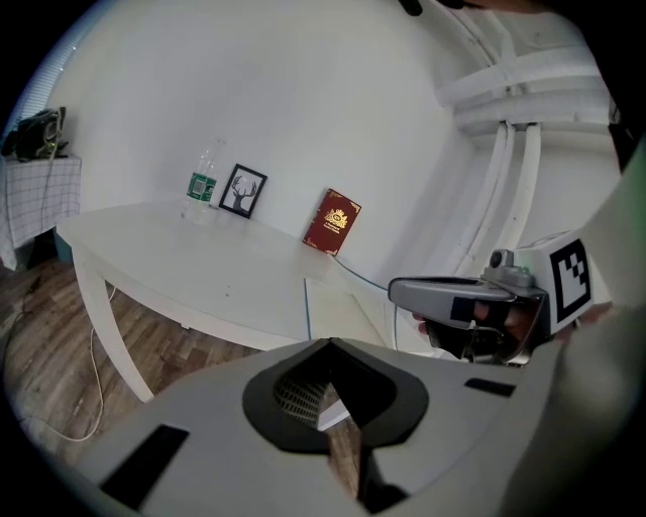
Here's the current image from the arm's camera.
[request] Which of these two is further from the camera: pixel <401, 165>, pixel <271, 331>?
[reply] Pixel <401, 165>.
[request] Quick sanity check: pixel <281, 274> more than 60 cm out from the camera? (yes/no)
[reply] No.
[request] What distance is there between pixel <263, 342> and pixel <246, 203>?
[reply] Roughly 58.6 cm.
[request] Distance of pixel <263, 342> from the lens?
[reply] Roughly 16.4 cm.
